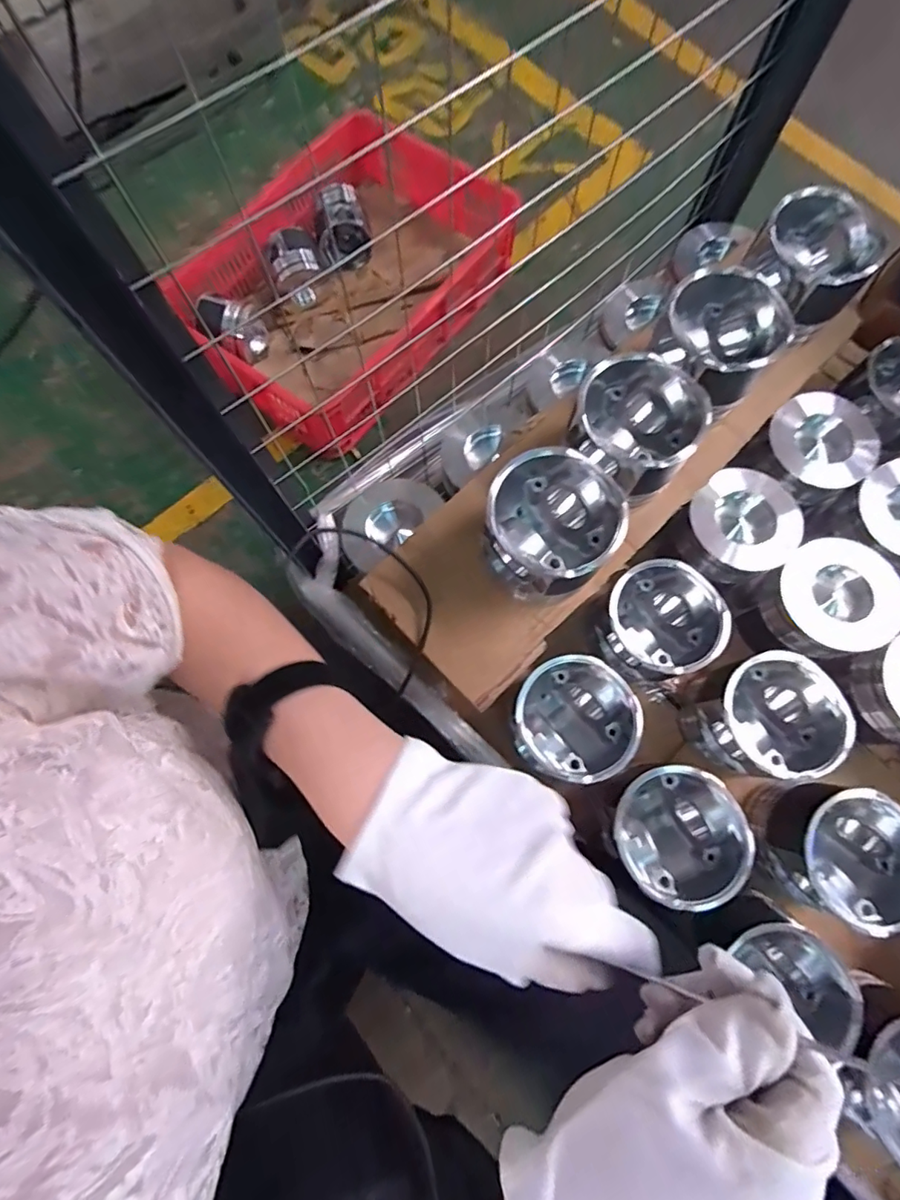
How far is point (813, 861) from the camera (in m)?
0.431
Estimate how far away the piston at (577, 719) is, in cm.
51.4
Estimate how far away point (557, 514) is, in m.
0.409
